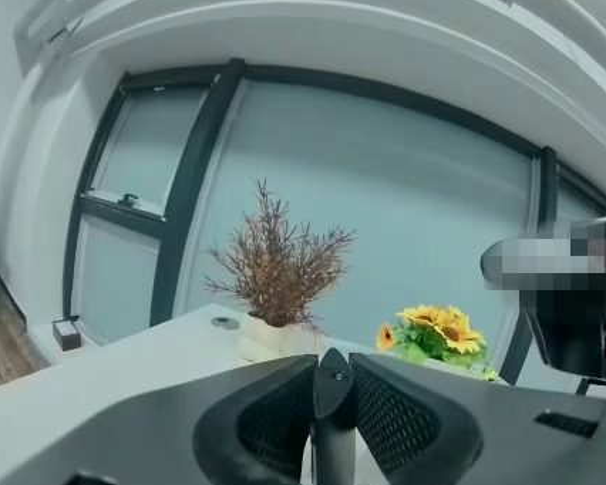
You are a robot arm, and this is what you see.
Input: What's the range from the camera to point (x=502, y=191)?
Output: ~74.2 cm.
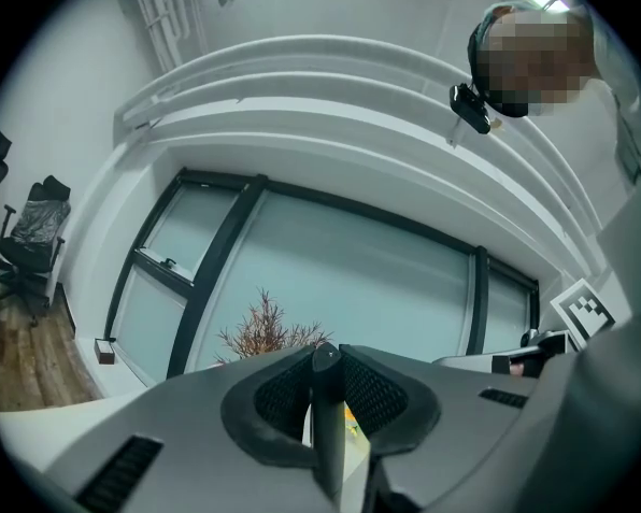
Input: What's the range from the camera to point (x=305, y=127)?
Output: ~85.6 cm.
